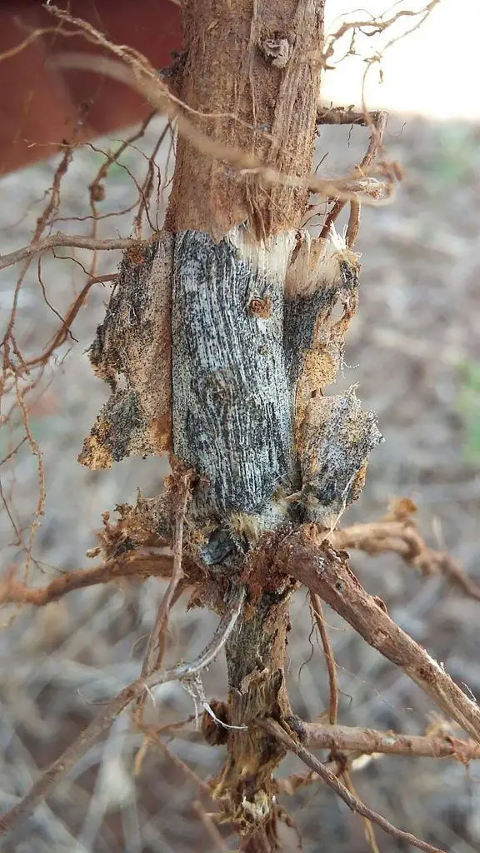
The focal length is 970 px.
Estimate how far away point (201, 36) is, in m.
0.131
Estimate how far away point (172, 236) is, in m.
0.136
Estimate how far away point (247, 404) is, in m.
0.134
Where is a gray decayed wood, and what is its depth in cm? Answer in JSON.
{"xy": [231, 380], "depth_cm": 13.3}
